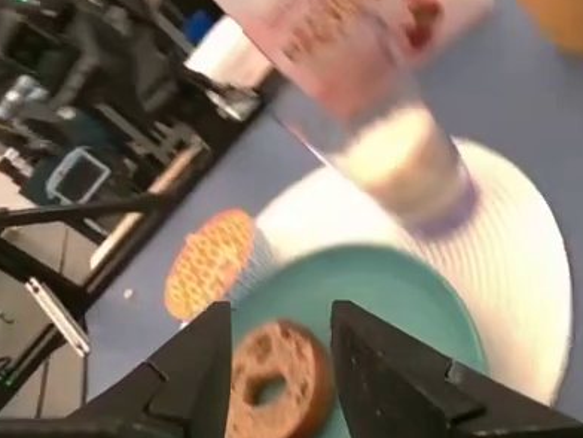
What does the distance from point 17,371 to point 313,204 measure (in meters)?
0.619

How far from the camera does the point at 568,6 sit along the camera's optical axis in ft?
1.161

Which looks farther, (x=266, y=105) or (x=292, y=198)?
(x=266, y=105)

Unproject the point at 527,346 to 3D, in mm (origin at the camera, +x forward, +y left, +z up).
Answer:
(269, -124, -68)

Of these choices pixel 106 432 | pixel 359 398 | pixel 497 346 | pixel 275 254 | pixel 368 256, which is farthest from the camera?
pixel 275 254

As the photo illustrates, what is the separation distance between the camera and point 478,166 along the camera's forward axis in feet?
1.220

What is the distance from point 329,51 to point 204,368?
0.462m

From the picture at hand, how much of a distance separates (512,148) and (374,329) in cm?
31.6

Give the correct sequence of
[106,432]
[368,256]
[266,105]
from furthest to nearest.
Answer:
[266,105] > [368,256] > [106,432]

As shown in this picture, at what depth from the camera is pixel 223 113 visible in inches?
29.22

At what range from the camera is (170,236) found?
68.9 cm

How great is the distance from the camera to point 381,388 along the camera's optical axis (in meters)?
0.078

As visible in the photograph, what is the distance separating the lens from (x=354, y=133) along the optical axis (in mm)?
288

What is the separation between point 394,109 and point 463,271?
0.116 meters

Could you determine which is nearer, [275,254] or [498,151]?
[498,151]

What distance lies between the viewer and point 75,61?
1.535 feet

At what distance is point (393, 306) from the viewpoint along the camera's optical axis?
32.8cm

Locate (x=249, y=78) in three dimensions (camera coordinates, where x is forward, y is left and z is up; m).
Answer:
(0.816, 0.074, 0.236)

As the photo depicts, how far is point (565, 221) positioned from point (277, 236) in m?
0.265

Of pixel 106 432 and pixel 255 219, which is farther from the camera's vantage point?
pixel 255 219

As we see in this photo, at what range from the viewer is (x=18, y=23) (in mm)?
441

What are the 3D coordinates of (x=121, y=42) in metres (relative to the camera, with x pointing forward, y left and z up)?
(0.464, 0.169, 0.174)

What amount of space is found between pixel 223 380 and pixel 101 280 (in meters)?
0.715
